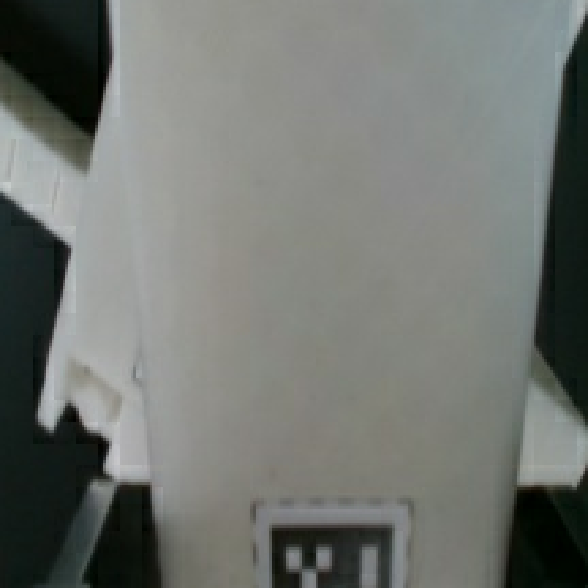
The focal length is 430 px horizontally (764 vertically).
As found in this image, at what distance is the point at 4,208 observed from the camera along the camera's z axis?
0.225 meters

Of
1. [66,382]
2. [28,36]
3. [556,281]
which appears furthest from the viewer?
[556,281]

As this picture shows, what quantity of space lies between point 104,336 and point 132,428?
0.046 feet

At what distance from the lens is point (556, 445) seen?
103 mm

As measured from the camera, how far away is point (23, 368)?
0.246 metres

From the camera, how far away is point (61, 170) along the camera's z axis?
18.1 cm

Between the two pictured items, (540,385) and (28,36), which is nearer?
(540,385)

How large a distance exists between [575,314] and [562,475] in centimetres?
17.0

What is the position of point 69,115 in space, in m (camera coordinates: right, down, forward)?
(-0.109, -0.049, 0.210)

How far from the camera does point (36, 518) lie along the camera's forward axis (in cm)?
26.7

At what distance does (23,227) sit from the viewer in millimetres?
228

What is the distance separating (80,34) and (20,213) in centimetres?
6.5

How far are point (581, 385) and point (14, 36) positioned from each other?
0.323m

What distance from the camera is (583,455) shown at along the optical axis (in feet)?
0.341

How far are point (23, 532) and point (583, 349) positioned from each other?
34.3 centimetres

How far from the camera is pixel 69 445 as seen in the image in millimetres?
257

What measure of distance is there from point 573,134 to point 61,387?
0.242m

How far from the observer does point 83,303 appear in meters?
0.094

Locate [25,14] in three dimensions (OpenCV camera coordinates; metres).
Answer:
(-0.127, -0.075, 0.205)

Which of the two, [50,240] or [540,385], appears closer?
[540,385]

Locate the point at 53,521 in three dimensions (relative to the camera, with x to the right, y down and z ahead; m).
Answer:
(-0.148, 0.079, 0.268)

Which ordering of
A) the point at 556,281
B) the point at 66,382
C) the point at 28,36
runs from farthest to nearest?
the point at 556,281
the point at 28,36
the point at 66,382

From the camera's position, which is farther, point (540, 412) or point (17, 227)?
point (17, 227)
